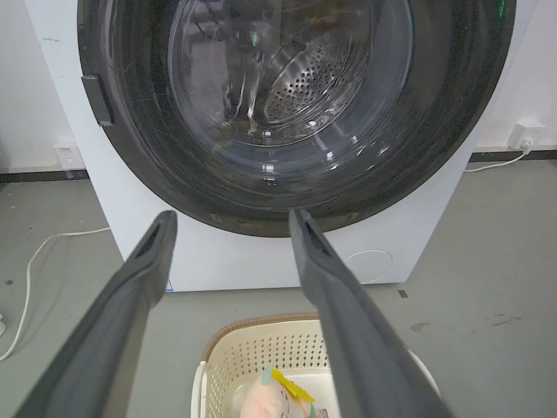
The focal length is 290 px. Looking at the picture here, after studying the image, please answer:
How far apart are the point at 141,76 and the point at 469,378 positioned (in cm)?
73.9

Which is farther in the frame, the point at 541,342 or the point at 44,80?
the point at 44,80

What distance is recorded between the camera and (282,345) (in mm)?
490

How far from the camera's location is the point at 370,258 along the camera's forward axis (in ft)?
1.993

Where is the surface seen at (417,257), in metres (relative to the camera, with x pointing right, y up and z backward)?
(0.284, -0.101, -0.628)

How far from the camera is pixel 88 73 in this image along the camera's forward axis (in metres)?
0.294

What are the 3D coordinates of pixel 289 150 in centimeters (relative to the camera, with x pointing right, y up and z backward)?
(1.5, 9.5, -46.7)

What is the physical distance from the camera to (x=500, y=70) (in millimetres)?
340

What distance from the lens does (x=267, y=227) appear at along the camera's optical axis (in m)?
0.459

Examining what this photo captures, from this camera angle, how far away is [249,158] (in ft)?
1.508

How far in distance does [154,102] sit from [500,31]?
15.93 inches

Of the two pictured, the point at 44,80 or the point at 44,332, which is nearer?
the point at 44,332

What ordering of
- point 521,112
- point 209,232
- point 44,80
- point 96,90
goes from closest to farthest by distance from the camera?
point 96,90
point 209,232
point 44,80
point 521,112

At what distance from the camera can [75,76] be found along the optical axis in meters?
0.316

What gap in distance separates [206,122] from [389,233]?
15.38 inches

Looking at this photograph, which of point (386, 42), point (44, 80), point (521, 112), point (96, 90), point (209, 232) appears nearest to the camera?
point (96, 90)

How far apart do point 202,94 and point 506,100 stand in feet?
3.610

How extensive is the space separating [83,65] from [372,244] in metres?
0.550

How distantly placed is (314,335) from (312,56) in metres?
0.432

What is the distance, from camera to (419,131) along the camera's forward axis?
0.391 metres

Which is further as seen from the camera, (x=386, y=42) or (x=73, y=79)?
(x=386, y=42)

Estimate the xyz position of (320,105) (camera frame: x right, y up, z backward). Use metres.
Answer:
(0.062, 0.158, -0.440)

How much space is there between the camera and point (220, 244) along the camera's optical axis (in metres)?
0.531
